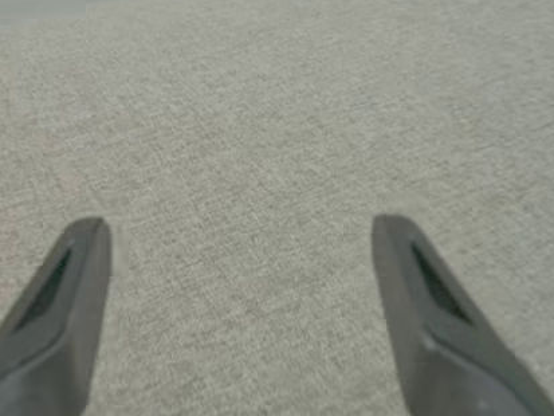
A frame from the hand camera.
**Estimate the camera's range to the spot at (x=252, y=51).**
27.1 centimeters

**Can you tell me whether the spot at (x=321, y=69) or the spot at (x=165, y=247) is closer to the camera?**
The spot at (x=165, y=247)

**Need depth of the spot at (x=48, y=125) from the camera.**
22.6 centimeters

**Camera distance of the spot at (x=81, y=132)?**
22.3 centimeters

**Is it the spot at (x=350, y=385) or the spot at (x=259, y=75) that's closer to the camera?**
The spot at (x=350, y=385)

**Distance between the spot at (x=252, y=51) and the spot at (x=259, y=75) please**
2.4 centimeters

